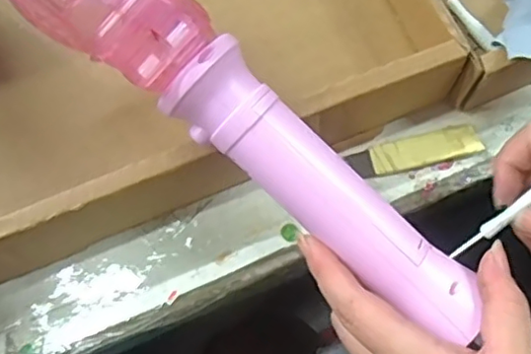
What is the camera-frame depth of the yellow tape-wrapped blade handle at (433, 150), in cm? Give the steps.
Edge pixels: (371, 162), (479, 137)
Actual size across the view ≈ 6.8 cm
Apparent size = √((479 − 371)² + (162 − 137)²) = 111 px
Focal length ≈ 610 px
Depth = focal length × actual size / apparent size = 610 × 6.8 / 111 = 37.4 cm
